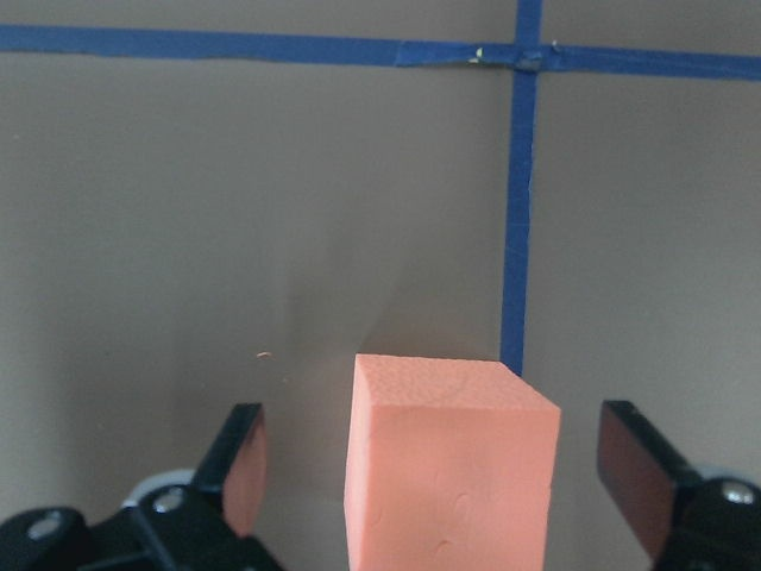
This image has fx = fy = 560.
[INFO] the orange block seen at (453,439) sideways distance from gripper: 0.3 inches right
